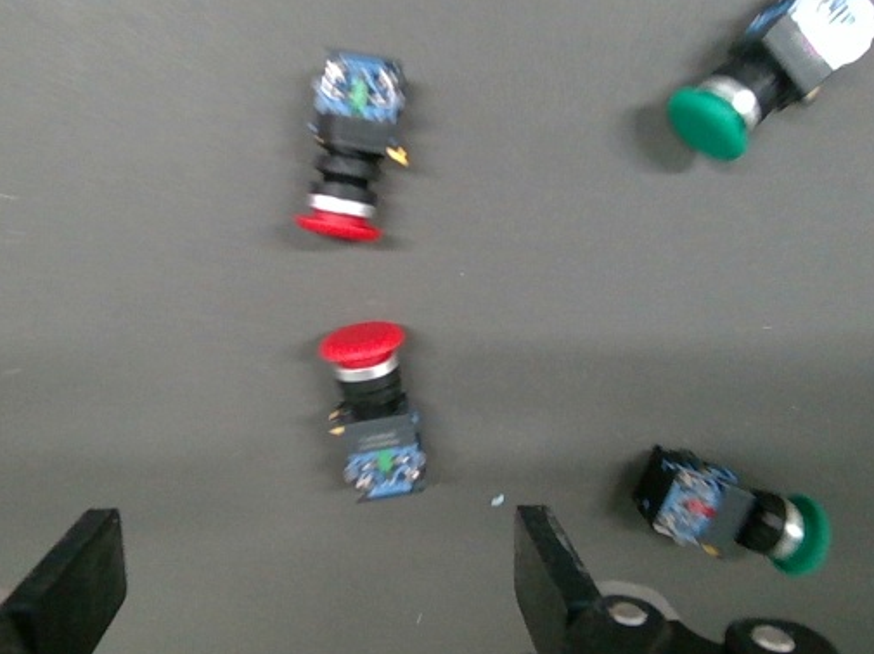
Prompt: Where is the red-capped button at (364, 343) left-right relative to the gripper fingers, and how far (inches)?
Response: Right: 0.4 in.

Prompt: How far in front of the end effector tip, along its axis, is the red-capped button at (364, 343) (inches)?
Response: About 5.5 in.

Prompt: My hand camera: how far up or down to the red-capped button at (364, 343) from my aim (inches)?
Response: Up: 1.2 in.

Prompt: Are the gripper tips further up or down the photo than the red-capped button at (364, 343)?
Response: Down.

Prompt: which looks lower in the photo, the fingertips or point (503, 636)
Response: Point (503, 636).

